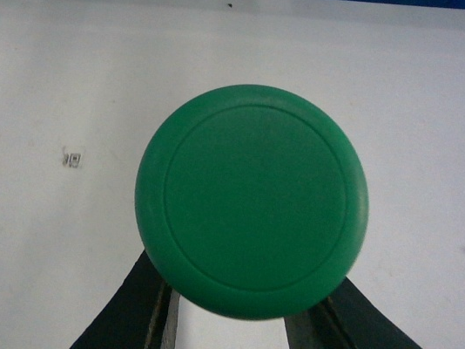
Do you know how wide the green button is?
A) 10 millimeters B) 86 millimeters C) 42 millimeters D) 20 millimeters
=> C) 42 millimeters
